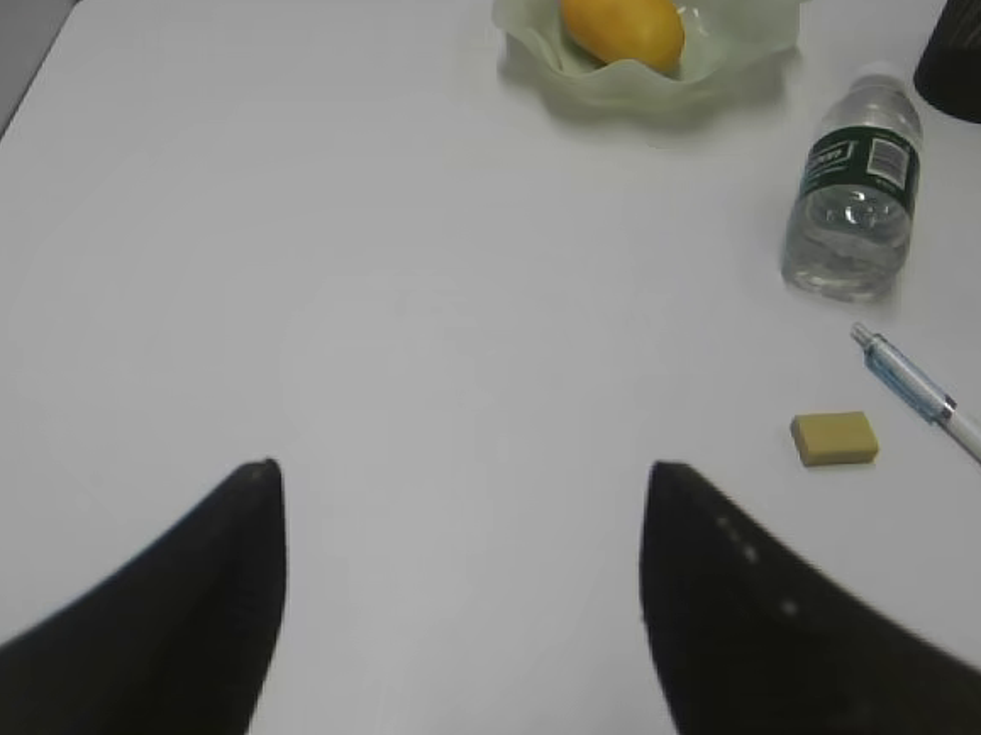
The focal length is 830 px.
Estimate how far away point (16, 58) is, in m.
0.589
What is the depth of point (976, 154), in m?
0.524
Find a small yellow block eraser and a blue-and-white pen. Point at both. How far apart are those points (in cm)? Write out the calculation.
Small yellow block eraser: pixel (832, 439), depth ≈ 38.2 cm
Blue-and-white pen: pixel (917, 398), depth ≈ 40.3 cm
Offset in the image plane ≈ 5.3 cm
Depth offset = 40.3 − 38.2 = 2.1 cm
Distance = √(offset in the image plane² + depth offset²) = √(5.3² + 2.1²) = 5.7 cm
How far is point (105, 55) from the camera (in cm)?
63.1
